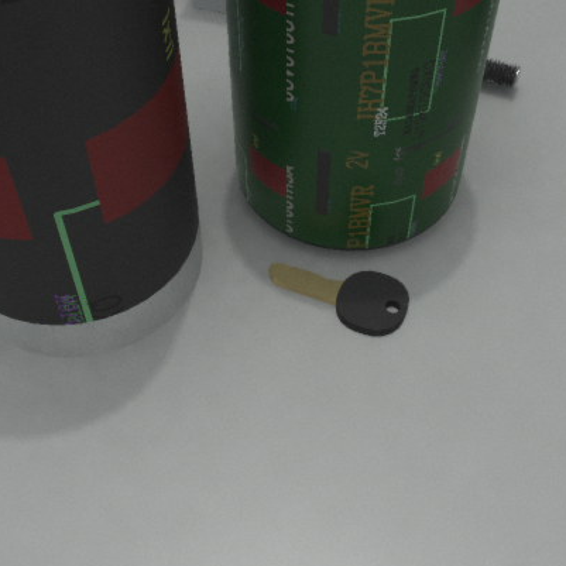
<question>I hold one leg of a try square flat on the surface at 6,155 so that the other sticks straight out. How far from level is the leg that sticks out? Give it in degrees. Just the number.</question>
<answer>0</answer>
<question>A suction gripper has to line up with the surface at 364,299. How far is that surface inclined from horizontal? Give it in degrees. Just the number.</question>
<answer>0</answer>
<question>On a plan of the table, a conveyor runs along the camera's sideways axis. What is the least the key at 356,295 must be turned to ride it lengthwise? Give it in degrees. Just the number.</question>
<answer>23</answer>
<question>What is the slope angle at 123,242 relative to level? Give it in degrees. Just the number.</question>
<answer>90</answer>
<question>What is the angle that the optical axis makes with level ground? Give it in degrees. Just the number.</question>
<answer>53</answer>
